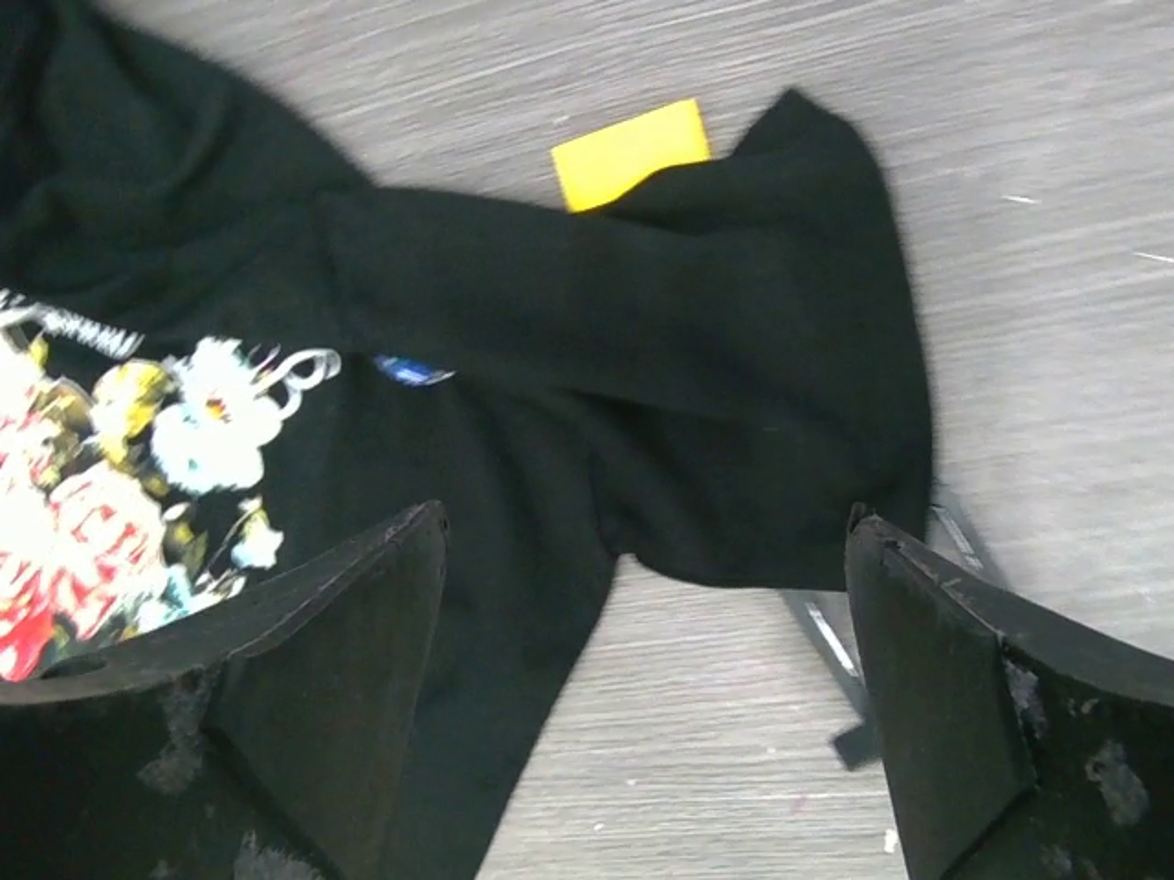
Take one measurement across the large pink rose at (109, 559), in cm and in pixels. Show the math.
Physical size: about 6.5 cm
Edge pixels: (104, 464), (112, 612)
Size in the image = sqrt((112 - 104)^2 + (612 - 464)^2) = 148 px
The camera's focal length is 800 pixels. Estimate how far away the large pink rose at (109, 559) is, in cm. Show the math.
Depth = focal length * physical size / size in the image = 800 * 6.5 / 148 = 35.1 cm
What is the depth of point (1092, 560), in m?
0.272
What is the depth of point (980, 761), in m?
0.087
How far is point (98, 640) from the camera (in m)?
0.344
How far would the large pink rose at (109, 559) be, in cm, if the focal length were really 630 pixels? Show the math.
Depth = focal length * physical size / size in the image = 630 * 6.5 / 148 = 27.7 cm
